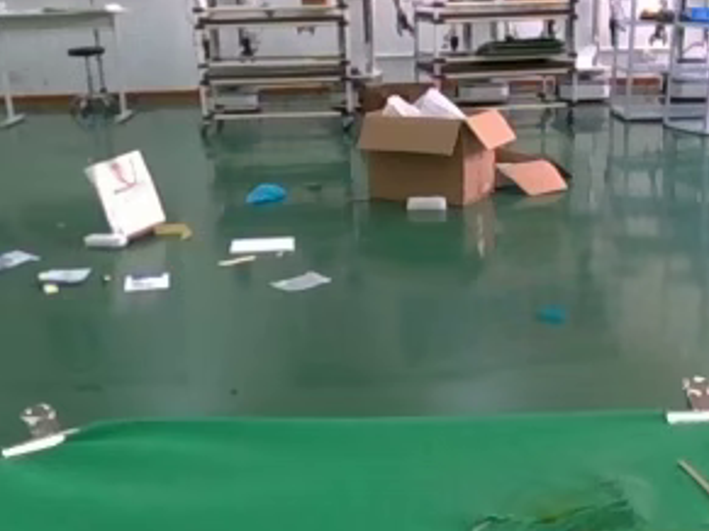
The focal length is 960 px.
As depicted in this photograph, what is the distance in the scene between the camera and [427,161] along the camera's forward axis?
4116mm

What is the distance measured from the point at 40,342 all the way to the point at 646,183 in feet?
9.035

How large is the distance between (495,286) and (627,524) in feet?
8.344

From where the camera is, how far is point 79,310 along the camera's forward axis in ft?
10.257

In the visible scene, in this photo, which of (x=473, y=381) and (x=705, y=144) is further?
(x=705, y=144)

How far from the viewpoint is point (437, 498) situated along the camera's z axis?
68.1 centimetres

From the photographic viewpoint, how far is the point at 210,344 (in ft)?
9.259

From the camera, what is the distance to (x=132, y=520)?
2.223ft

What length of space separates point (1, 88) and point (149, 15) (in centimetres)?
106.6

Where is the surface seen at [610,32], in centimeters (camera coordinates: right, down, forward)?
(154.2, -139.7, 574.0)

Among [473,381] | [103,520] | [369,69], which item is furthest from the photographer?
[369,69]

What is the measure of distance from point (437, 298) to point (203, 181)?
186.4 centimetres

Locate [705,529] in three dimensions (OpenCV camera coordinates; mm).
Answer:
(238, 179, 626)

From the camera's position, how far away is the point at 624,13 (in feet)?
18.523

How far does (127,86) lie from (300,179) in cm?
192.8

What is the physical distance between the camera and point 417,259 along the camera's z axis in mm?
3472

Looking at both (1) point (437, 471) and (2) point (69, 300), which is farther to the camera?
(2) point (69, 300)

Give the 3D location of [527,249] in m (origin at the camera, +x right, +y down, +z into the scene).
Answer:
(0.638, -0.056, 3.501)

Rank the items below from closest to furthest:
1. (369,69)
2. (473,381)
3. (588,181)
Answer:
(473,381) → (588,181) → (369,69)

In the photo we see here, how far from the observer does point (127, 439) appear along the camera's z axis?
2.573ft

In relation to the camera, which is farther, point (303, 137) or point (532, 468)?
point (303, 137)

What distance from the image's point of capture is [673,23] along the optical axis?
5434 millimetres

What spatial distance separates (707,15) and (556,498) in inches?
200.51
